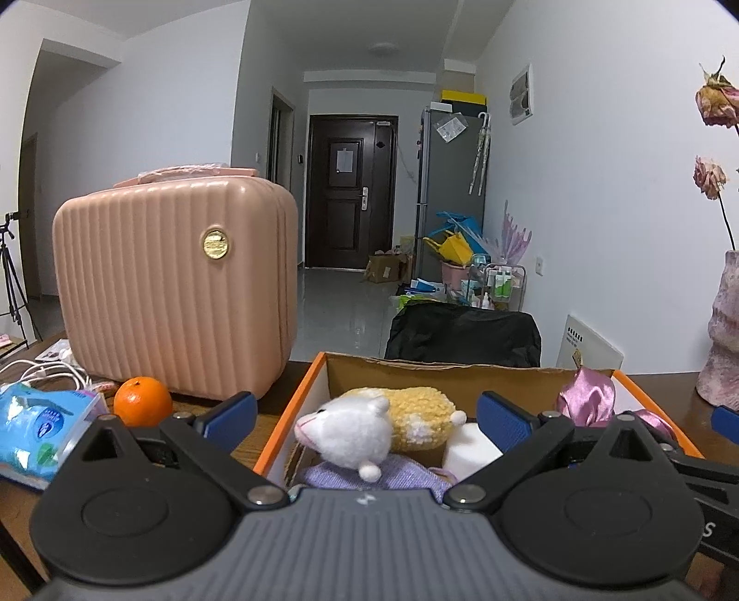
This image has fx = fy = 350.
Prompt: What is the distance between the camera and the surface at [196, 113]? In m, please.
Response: 2.145m.

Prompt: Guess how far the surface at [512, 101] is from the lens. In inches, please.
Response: 72.8in.

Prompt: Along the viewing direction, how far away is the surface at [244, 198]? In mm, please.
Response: 275mm.

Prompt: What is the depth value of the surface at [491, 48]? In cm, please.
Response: 220.7cm.

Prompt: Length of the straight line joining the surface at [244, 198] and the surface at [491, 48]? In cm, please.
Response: 312.5cm.

